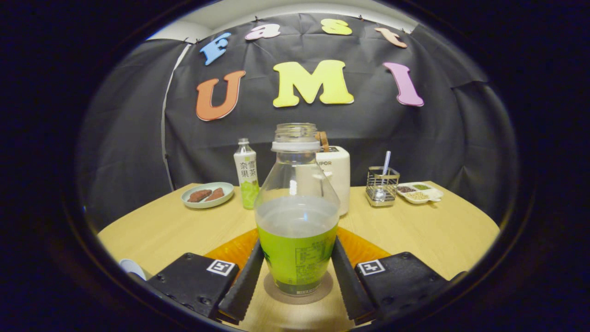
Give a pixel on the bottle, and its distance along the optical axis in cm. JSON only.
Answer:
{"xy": [296, 216], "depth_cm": 8.7}

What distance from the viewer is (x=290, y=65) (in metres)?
0.53

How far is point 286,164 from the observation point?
0.323 feet

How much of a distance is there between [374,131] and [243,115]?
0.56m

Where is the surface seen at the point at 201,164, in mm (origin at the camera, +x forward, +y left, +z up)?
(642, 502, 25)

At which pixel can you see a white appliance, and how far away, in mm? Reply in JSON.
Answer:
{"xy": [336, 177], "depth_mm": 296}

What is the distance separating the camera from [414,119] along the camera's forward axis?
47.3cm

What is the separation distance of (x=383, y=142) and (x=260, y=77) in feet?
2.09

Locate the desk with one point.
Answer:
(438, 230)

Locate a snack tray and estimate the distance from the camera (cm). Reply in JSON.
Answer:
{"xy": [420, 192], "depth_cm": 35.1}

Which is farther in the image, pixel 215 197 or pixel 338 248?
pixel 215 197

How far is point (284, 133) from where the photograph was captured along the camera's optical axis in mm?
97

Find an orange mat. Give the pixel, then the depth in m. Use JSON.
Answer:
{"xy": [235, 249], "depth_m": 0.092}

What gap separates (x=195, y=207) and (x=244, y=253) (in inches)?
15.33

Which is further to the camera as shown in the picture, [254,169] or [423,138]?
[423,138]

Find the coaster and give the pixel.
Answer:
[322, 288]

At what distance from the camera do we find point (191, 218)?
312 millimetres

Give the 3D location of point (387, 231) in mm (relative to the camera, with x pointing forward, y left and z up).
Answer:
(244, -185, -149)

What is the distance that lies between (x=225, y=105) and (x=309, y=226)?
0.72 m

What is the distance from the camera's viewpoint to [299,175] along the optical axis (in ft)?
0.32

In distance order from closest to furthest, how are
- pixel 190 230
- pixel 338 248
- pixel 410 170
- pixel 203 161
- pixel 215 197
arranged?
pixel 338 248, pixel 190 230, pixel 215 197, pixel 410 170, pixel 203 161

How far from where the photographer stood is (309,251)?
0.279ft

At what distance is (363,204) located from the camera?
380 millimetres
